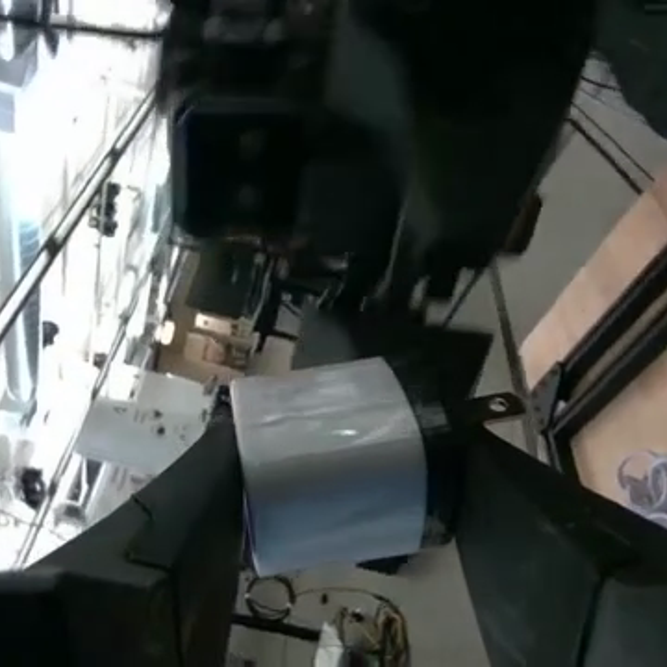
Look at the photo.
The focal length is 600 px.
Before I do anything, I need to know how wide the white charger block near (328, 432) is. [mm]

Around 27 millimeters across.

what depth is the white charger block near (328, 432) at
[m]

That's 0.093 meters.

